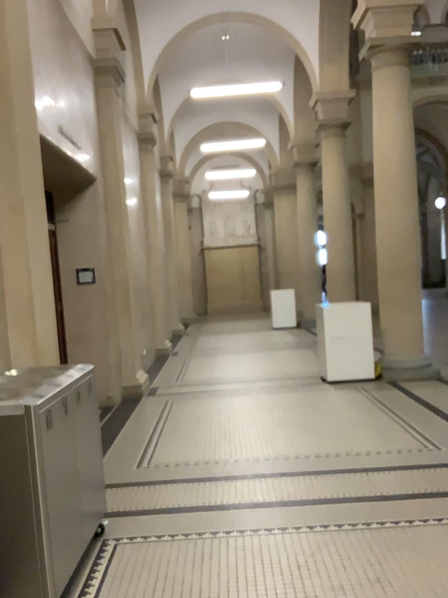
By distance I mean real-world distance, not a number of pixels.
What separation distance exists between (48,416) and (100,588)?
89 cm

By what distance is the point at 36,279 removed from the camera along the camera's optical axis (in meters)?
4.32

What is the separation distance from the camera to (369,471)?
4463 millimetres

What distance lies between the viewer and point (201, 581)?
10.2 ft

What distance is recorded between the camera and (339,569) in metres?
3.15

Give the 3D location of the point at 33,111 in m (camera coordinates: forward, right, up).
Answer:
(4.53, -1.31, 1.29)

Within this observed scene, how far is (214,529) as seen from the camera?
3.74 meters

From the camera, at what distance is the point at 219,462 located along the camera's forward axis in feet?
16.0

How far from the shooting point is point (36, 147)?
4543 mm

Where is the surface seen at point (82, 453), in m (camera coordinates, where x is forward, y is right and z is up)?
(3.42, -0.75, -0.81)

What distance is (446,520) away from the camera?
366cm

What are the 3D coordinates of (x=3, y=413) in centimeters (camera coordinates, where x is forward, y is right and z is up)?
(268, -91, -47)

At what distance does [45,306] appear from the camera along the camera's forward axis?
173 inches
